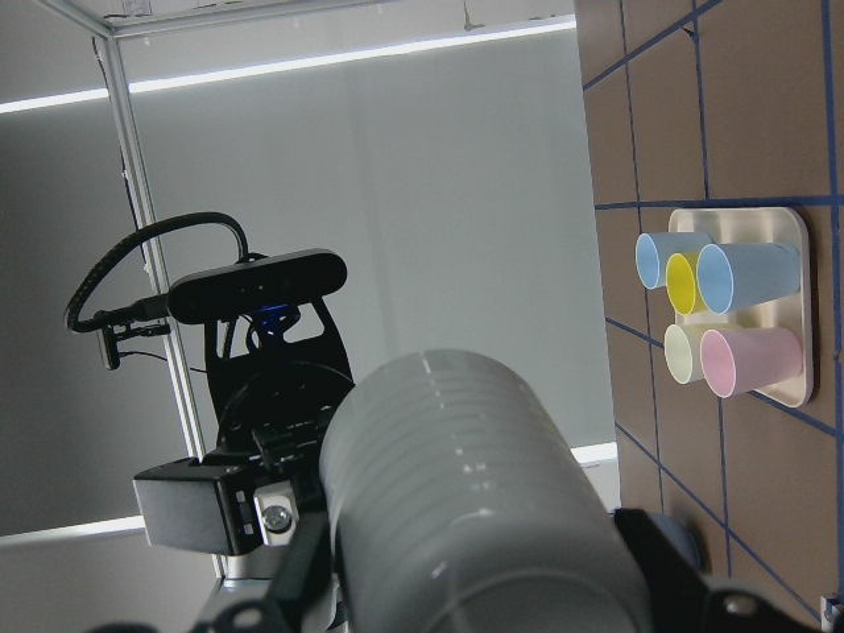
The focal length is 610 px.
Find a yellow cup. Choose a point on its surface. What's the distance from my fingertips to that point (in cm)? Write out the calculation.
Where the fingertips would meet: at (469, 537), depth ~ 16.0 cm
Yellow cup: at (681, 280), depth ~ 74.8 cm
Ahead = object depth - fingertip depth = 74.8 - 16.0 = 58.8 cm
Right of the fingertips ~ 30.1 cm
Down from the fingertips ~ -10.2 cm
Straight-line distance = sqrt(ahead**2 + right**2 + down**2) = sqrt(58.8**2 + 30.1**2 + (-10.2)**2) = 66.8 cm
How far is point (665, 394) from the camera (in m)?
1.062
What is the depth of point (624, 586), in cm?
12.1
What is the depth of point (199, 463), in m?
0.237
